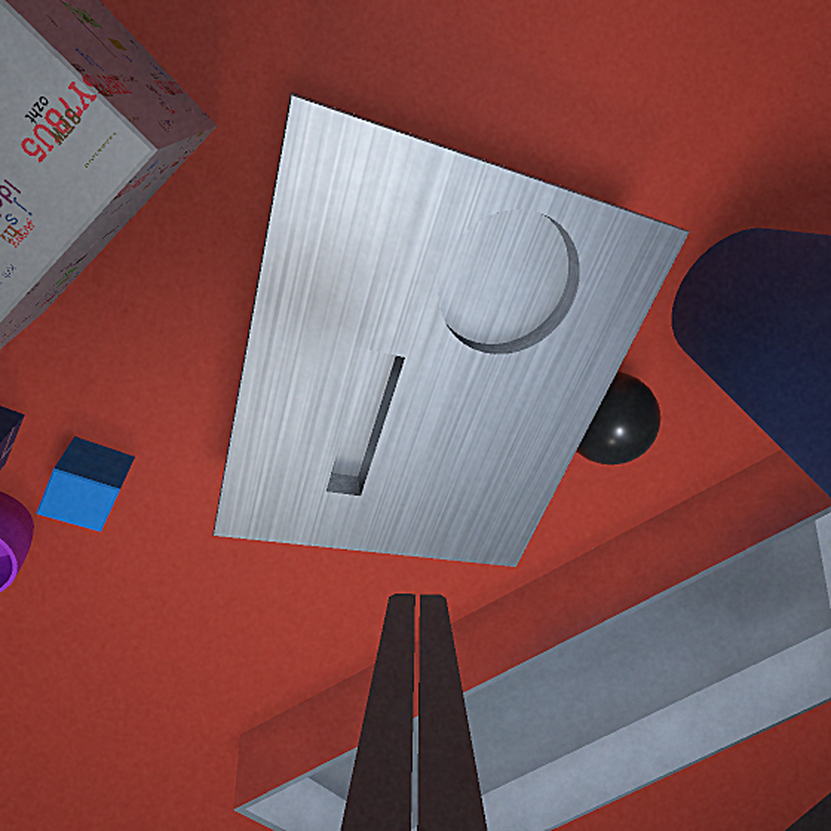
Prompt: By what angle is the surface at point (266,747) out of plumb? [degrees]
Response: 0°

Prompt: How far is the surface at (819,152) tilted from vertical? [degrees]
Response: 90°

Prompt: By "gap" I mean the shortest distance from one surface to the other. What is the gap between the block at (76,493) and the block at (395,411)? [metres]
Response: 0.038 m

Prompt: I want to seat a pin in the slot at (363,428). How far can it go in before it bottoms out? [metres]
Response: 0.013 m

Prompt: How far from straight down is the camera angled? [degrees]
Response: 32°

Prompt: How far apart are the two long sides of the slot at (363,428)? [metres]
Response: 0.014 m

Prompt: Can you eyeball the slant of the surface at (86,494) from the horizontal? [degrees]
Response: 0°

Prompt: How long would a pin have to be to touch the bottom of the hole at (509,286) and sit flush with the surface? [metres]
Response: 0.009 m

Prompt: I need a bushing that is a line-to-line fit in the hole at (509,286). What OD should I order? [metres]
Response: 0.048 m

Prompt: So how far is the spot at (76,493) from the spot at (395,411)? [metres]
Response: 0.134 m

